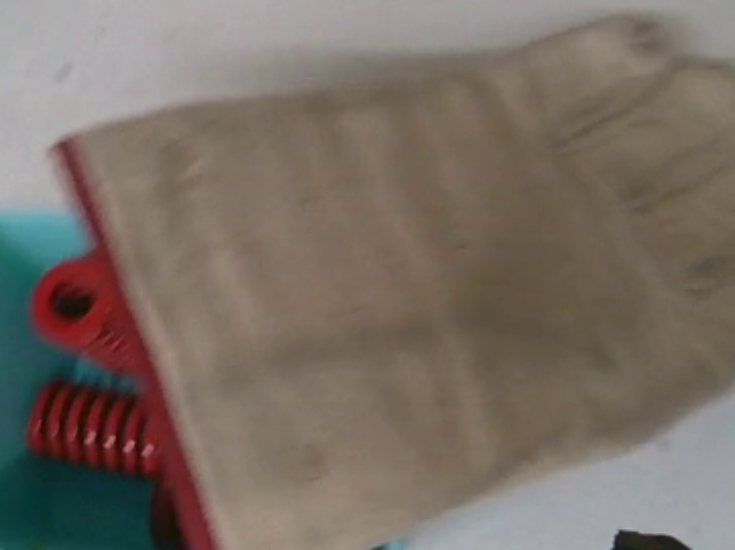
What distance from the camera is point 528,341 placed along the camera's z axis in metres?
0.22

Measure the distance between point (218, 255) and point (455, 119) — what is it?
0.10m

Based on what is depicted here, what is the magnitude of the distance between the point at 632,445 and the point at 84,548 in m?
0.19

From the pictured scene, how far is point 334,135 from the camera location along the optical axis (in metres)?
0.23

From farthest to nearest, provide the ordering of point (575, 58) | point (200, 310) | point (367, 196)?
point (575, 58) > point (367, 196) > point (200, 310)

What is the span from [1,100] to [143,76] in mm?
68

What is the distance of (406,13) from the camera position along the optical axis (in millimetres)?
340

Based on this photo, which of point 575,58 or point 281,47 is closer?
point 575,58

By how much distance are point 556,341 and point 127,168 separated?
127 millimetres

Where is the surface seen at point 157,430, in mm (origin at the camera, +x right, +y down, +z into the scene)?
(-51, 38, 188)

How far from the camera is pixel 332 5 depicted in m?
0.34

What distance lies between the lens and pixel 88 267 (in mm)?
258

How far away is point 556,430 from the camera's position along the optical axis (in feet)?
0.70

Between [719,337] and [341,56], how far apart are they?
0.609ft

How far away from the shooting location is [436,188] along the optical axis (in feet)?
0.80

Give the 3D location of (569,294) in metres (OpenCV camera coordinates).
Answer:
(0.059, 0.006, 0.237)

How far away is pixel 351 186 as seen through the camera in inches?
9.02

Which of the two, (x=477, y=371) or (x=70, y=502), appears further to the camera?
(x=70, y=502)

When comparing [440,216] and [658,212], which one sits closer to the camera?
[440,216]

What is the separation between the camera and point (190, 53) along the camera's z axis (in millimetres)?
345

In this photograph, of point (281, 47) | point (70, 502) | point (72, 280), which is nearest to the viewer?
point (72, 280)

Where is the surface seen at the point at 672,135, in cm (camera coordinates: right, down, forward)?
(10.6, -4.8, 28.7)

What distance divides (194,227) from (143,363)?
0.126 feet
